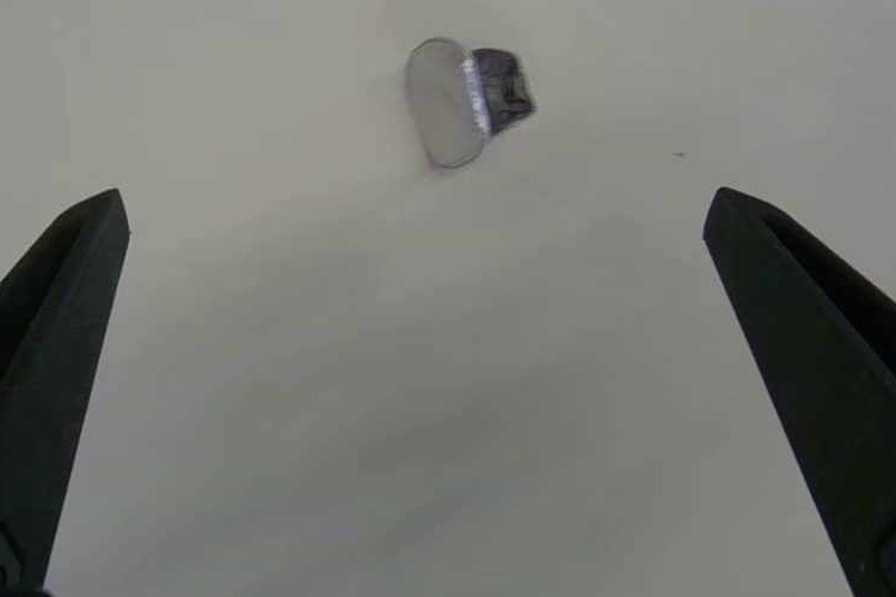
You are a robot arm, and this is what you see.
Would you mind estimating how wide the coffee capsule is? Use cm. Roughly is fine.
3

